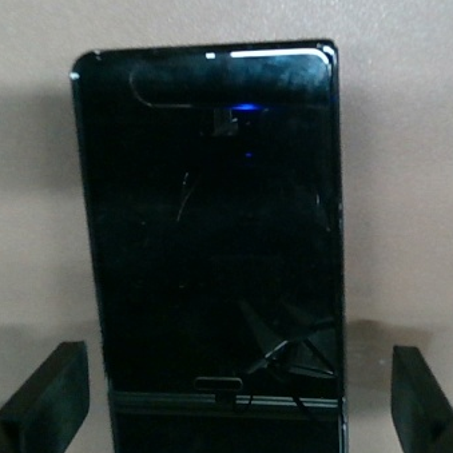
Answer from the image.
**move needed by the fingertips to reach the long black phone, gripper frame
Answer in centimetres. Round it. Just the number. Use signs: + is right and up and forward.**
[-1, +4, -2]

